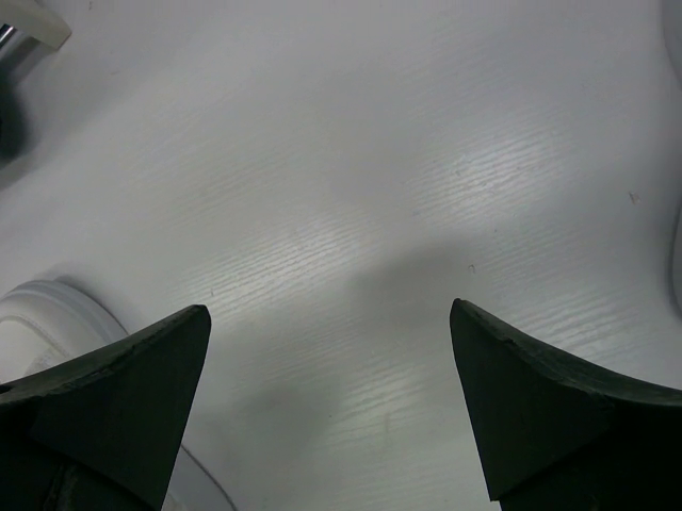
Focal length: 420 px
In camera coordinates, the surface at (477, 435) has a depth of 12.1 cm.
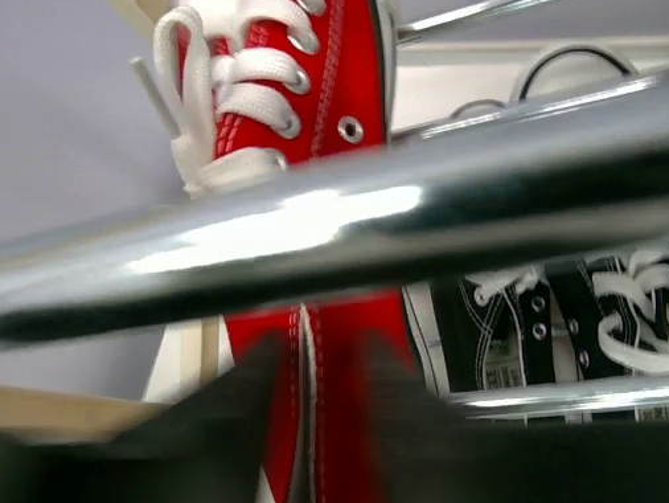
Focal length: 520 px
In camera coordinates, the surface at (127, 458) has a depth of 4.1 cm.
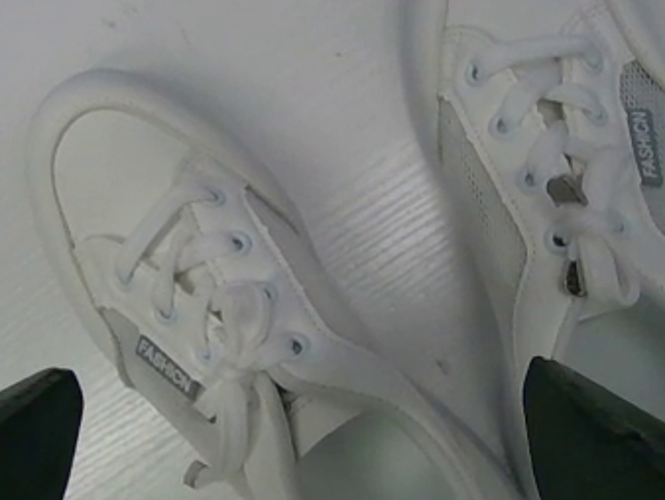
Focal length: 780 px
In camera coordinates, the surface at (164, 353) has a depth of 24.8 cm.
